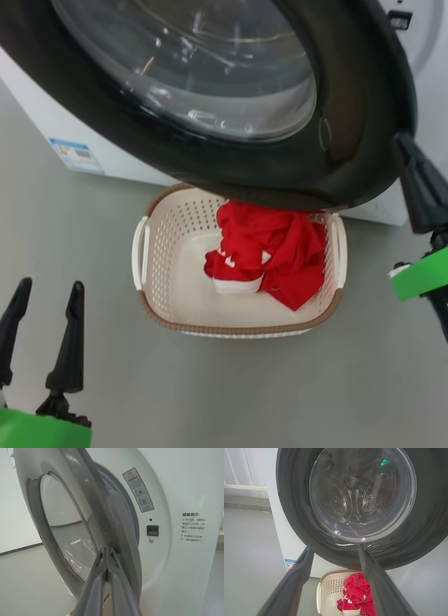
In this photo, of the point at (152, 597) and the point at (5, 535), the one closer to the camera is the point at (152, 597).
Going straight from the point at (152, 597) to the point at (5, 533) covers 1.71 metres.
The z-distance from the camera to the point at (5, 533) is 1.27 metres.
